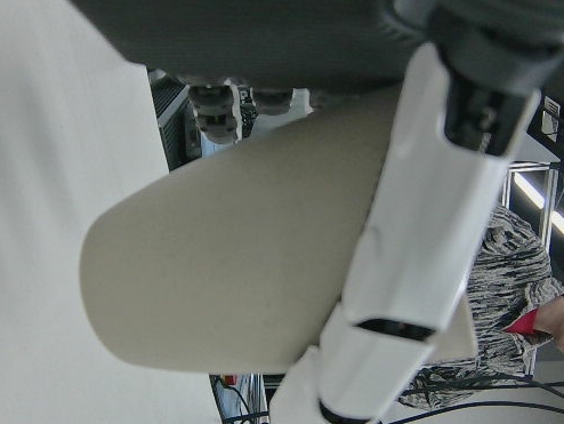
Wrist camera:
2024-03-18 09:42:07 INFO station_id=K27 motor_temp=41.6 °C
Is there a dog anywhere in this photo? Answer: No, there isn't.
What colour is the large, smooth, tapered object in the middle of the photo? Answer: The large tapered object is beige.
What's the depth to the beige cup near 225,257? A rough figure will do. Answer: Approx. 12 cm.
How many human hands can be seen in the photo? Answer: One human hand can be seen.
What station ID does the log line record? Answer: The log line records the station ID as K27.
